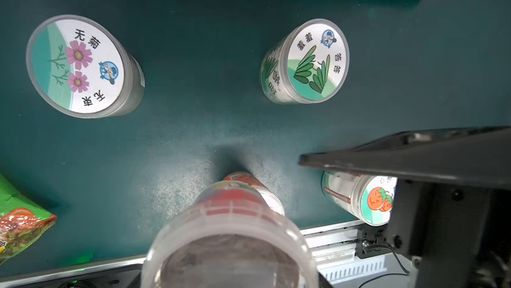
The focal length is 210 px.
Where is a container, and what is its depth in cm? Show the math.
Location: (86, 75)
Edges: (48, 103), (116, 40)
Size in pixels = sqrt((116 - 48)^2 + (103 - 40)^2) = 93 px
True size: about 8.3 cm
Distance from the camera = focal length * true size / size in pixels = 210 * 8.3 / 93 = 18.7 cm
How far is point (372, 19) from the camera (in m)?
0.324
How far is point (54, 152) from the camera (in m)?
0.274
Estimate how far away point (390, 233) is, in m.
0.119
